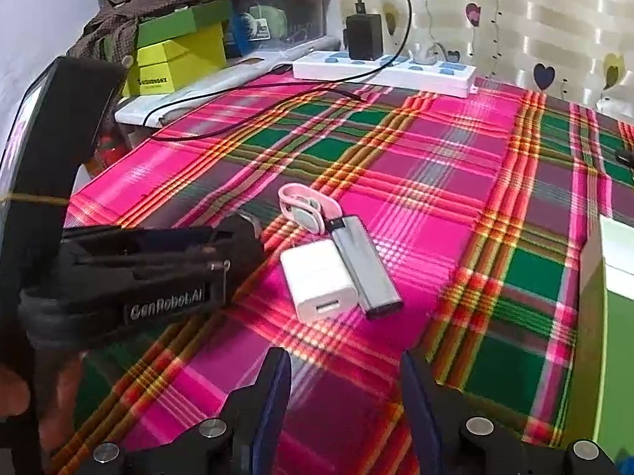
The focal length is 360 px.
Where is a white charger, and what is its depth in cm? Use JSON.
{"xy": [322, 290], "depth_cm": 18.4}
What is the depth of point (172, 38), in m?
0.467
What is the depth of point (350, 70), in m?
0.439
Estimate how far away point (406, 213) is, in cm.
25.0
